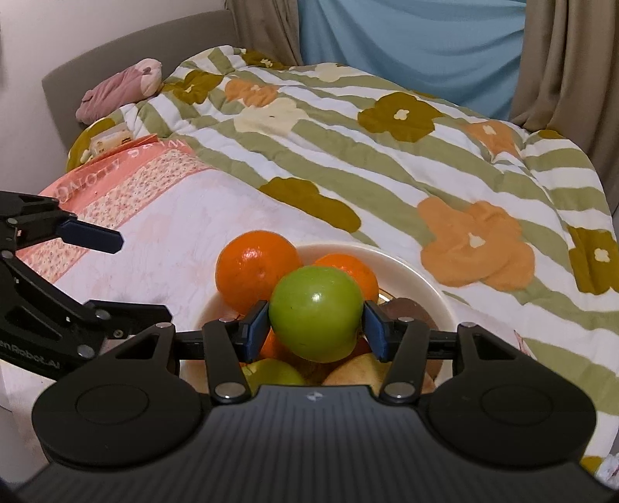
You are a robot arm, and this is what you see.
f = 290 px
Operator: Would you say point 419,89 is behind point 340,121, depth-wise, from the camera's view? True or false?
Robot: true
Operator: Where in the image can you see a green apple? If something is missing from the image, reply "absent".
Robot: 315,313
Operator: What distance separates point 491,100 from the camera? No need to be exact.
Robot: about 100 cm
